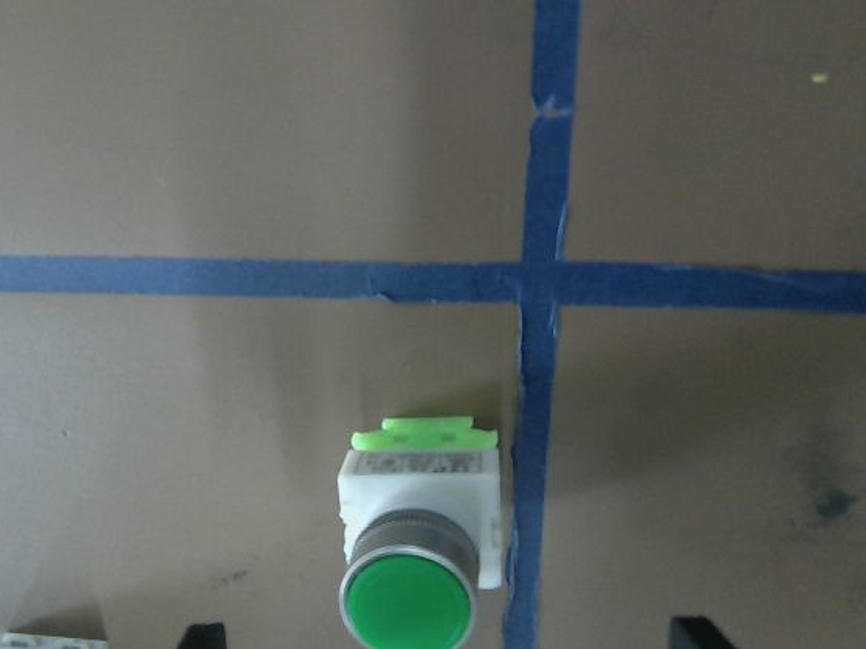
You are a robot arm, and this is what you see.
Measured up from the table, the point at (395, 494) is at 37 millimetres.
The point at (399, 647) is 61 millimetres above the table.
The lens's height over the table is 178 millimetres.
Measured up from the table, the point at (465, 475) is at 33 millimetres.
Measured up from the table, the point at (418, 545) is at 57 millimetres.
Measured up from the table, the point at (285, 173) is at 0 millimetres.
